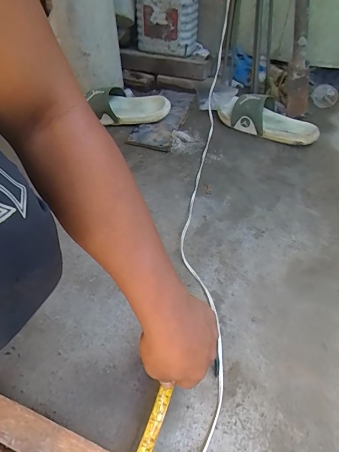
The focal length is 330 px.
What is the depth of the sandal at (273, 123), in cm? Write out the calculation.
Endpoints: (217, 108), (319, 137)
Actual size: about 28.6 cm
Size in pixels = sqrt((319 - 217)^2 + (137 - 108)^2) = 106 px
Distance from the camera = focal length * actual size / size in pixels = 330 * 28.6 / 106 = 89.0 cm
